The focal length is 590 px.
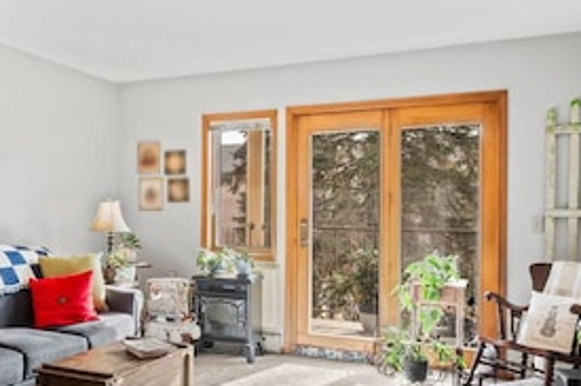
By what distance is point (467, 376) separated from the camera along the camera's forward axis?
14.1ft

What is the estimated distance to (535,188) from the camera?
4.63 metres

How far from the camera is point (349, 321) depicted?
5.21 m

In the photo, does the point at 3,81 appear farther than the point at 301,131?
No

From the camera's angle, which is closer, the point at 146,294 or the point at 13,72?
the point at 13,72

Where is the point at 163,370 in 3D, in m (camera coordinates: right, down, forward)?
(-0.70, 0.96, 3.11)

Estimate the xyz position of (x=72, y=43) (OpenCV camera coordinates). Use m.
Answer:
(-1.69, -1.15, 4.38)

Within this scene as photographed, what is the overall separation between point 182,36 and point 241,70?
1162 mm

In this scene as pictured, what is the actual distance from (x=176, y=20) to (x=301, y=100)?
5.31 ft

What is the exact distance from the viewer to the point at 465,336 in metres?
4.85

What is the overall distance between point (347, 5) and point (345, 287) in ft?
8.00

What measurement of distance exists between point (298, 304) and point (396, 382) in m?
1.18

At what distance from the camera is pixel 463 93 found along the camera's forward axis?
15.9 ft

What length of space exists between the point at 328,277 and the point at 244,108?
1700 millimetres

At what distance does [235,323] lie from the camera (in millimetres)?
4987

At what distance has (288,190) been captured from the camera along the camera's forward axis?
5337mm

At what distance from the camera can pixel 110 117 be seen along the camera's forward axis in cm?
576

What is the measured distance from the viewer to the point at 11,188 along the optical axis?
4441 mm

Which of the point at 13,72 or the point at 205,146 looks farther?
the point at 205,146

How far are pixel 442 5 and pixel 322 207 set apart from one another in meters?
2.03

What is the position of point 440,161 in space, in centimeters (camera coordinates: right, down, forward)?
(115, -24, 498)
